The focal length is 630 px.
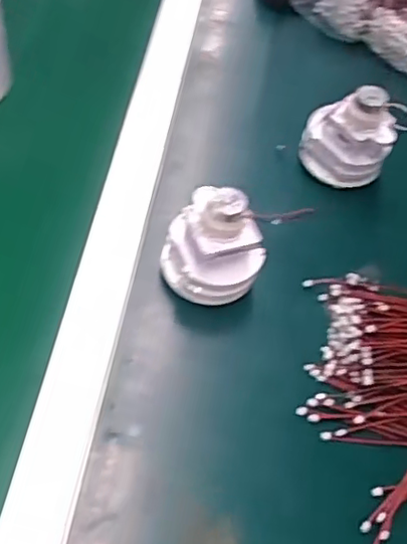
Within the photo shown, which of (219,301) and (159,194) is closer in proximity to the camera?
(219,301)

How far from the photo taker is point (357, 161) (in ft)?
1.736

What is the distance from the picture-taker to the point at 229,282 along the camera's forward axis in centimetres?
44.2

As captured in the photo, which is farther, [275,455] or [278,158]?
[278,158]

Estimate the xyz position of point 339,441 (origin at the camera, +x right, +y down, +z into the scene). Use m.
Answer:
(0.090, 0.113, 0.430)

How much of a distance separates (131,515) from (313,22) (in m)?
0.535

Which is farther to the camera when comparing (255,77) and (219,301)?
(255,77)

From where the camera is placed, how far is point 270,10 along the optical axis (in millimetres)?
682

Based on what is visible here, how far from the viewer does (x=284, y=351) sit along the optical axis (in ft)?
1.527

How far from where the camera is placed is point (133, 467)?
15.92 inches

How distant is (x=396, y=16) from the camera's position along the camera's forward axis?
63.4 centimetres

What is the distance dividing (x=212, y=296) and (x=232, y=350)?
4.2 centimetres

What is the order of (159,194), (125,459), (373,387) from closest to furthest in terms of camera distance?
(125,459) < (373,387) < (159,194)

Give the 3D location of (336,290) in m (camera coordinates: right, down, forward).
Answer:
(0.101, 0.013, 0.485)

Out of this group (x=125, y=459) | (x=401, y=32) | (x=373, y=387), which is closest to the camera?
(x=125, y=459)

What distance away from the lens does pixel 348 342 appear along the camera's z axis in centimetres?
44.7

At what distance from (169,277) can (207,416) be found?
0.104 meters

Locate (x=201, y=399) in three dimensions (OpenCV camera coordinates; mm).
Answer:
(-2, 87, 434)

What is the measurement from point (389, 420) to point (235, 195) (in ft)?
0.612

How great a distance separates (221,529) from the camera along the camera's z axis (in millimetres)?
396

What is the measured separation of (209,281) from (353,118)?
7.33 inches

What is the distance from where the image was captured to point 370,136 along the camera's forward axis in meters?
0.511

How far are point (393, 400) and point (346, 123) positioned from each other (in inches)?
8.72
